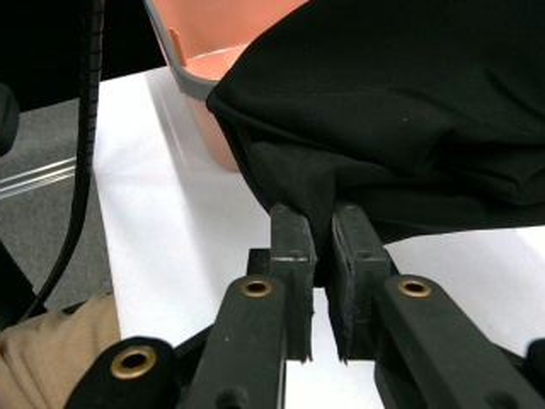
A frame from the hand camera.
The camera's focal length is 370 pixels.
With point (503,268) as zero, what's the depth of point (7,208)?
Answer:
Around 90.3cm deeper.
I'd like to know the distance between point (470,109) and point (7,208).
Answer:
It comes to 133.5cm.
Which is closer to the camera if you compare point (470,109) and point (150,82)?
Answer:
Pretty sure it's point (470,109).
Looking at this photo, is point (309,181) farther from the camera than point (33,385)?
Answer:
no
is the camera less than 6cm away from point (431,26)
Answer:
no
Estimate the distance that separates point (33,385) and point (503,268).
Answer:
Somewhere around 34.8cm.
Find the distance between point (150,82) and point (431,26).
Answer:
Just about 31.9cm.
